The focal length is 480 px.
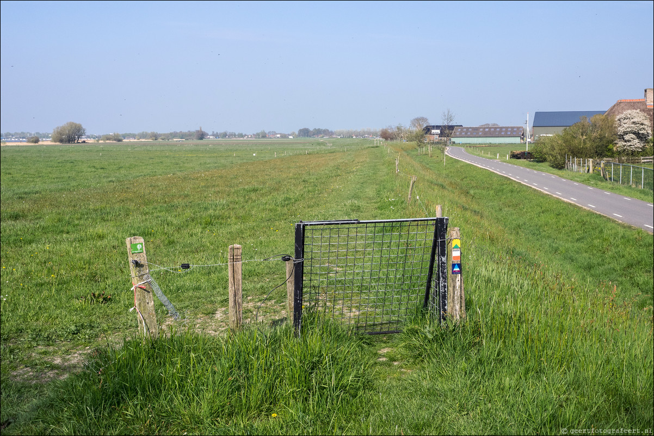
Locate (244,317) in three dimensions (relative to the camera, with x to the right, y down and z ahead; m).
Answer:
(-1.14, 1.37, 6.68)

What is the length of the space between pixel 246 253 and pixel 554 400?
7433 mm

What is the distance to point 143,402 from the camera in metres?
4.09

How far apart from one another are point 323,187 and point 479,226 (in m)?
11.0

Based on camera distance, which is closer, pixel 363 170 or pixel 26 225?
pixel 26 225

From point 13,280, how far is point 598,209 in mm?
21198

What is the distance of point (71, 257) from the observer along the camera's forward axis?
34.4 feet

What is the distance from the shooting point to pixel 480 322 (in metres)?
5.17

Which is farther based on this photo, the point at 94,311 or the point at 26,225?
the point at 26,225

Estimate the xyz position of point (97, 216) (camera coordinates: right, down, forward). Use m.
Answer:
(-8.11, -0.07, 17.06)

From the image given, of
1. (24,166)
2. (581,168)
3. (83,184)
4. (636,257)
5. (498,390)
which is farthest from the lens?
(24,166)

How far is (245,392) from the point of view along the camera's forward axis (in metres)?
4.20

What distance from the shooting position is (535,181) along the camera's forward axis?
106ft

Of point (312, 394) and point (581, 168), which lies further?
point (581, 168)

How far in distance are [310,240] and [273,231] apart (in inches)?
122

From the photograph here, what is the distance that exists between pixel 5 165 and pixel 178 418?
56768 millimetres

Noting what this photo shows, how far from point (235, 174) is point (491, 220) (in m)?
24.7

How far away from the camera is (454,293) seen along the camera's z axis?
206 inches

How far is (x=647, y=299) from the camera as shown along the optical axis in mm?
11352

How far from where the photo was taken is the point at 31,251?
11500 millimetres

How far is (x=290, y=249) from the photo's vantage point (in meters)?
10.6

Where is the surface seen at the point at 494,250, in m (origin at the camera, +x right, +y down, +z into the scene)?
(3.77, 0.74, 10.88)

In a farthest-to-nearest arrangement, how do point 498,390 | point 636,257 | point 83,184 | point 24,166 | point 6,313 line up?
point 24,166, point 83,184, point 636,257, point 6,313, point 498,390
